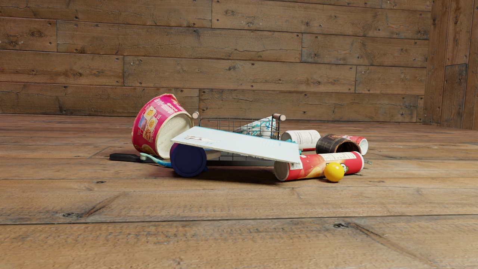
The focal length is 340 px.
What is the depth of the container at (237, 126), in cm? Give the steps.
Edges: (193, 115), (285, 118)
Physical span: about 25.0 cm
Span in the image = sqrt((285 - 193)^2 + (118 - 115)^2) = 92 px
Distance = focal length * physical span / span in the image = 340 * 25.0 / 92 = 92.4 cm
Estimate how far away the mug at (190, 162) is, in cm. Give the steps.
Edges: (170, 159), (207, 159)
Physical span: about 8.2 cm
Span in the image = 207 - 170 = 37 px
Distance = focal length * physical span / span in the image = 340 * 8.2 / 37 = 75.4 cm
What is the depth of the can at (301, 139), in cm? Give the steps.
Edges: (280, 137), (320, 137)
Physical span: about 13.6 cm
Span in the image = 320 - 280 = 40 px
Distance = focal length * physical span / span in the image = 340 * 13.6 / 40 = 115.6 cm
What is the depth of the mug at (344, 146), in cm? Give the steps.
Edges: (316, 143), (367, 145)
Physical span: about 13.4 cm
Span in the image = sqrt((367 - 316)^2 + (145 - 143)^2) = 51 px
Distance = focal length * physical span / span in the image = 340 * 13.4 / 51 = 89.3 cm
